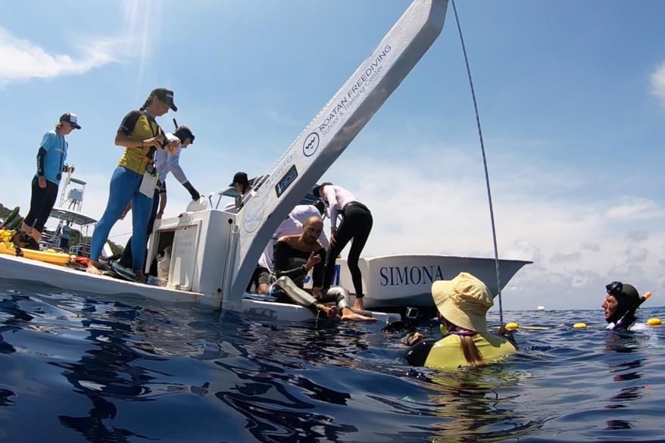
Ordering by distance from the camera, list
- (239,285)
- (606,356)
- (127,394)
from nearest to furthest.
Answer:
(127,394), (606,356), (239,285)

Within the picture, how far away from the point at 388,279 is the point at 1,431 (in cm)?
573

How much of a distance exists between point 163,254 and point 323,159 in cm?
330

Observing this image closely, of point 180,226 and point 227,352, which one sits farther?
point 180,226

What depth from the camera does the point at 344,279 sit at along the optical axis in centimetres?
728

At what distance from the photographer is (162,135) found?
4871 millimetres

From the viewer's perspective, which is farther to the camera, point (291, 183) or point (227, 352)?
point (291, 183)

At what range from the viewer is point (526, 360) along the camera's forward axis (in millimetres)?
3375

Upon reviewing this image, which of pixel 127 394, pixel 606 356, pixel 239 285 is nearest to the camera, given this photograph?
pixel 127 394

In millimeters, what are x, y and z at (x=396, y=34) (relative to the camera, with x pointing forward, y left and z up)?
(3926, -542, 1584)

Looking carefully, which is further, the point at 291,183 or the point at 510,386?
the point at 291,183

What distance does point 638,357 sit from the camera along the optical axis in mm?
3762

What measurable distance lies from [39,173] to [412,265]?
17.6 ft

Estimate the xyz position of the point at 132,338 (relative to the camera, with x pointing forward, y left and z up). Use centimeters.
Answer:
(270, 117, -68)

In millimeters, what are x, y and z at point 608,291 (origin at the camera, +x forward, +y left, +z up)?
(5891, -3507, -885)

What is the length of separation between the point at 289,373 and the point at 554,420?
4.10ft

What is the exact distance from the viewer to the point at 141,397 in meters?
1.71

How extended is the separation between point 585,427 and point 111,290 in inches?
153

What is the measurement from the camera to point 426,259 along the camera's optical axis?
21.6 feet

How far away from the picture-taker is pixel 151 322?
3.38 meters

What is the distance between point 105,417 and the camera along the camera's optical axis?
1493mm

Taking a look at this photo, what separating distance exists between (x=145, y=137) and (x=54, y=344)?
303 centimetres

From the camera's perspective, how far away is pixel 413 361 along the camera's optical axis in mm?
2951
